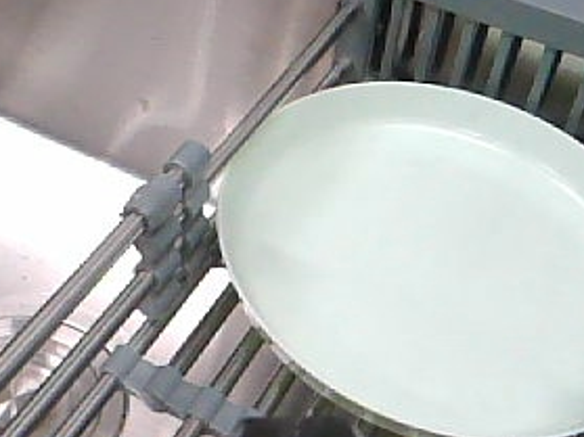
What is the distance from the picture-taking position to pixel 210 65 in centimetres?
53.9

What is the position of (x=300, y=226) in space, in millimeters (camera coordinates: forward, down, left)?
(387, 3, -4)

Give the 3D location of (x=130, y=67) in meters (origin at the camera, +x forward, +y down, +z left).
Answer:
(0.567, -0.082, 0.088)

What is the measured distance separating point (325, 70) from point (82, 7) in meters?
0.159

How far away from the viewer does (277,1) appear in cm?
49.1

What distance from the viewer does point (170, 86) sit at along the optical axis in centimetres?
56.6

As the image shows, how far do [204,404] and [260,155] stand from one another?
0.103 meters

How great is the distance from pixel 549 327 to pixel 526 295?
0.58 inches

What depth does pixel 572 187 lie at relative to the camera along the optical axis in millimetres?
398

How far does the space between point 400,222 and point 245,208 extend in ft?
0.197

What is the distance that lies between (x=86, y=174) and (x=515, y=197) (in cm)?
30.6

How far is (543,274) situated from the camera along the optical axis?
37.8 centimetres

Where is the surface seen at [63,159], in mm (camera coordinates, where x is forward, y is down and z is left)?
(630, -35, 138)

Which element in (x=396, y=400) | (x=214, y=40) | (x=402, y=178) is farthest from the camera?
(x=214, y=40)

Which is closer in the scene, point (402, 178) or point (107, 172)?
point (402, 178)

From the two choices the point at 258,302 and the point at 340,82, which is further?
the point at 340,82

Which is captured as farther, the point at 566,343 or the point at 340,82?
the point at 340,82

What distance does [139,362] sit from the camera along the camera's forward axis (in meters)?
0.349

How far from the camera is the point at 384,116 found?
16.56 inches

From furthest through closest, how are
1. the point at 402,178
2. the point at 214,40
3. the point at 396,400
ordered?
the point at 214,40 > the point at 402,178 > the point at 396,400

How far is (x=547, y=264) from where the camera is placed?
0.380m

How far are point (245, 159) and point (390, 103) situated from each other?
69mm

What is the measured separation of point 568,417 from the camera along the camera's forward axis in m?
0.325
